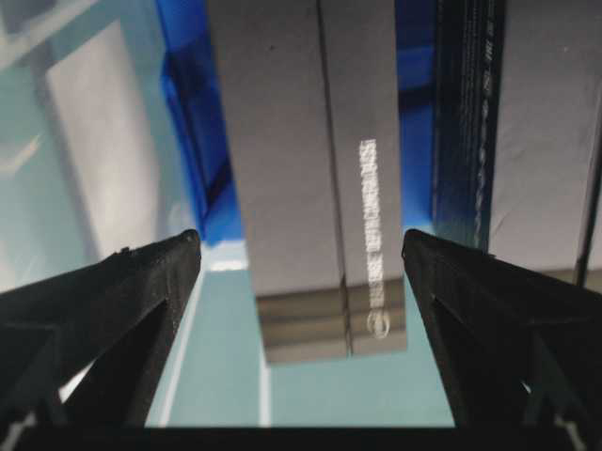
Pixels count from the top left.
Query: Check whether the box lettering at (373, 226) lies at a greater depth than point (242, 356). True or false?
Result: False
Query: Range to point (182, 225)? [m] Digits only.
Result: 0.259
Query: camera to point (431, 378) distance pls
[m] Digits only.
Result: 0.223
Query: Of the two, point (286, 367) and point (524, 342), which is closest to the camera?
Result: point (524, 342)
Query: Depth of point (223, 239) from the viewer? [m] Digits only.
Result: 0.297
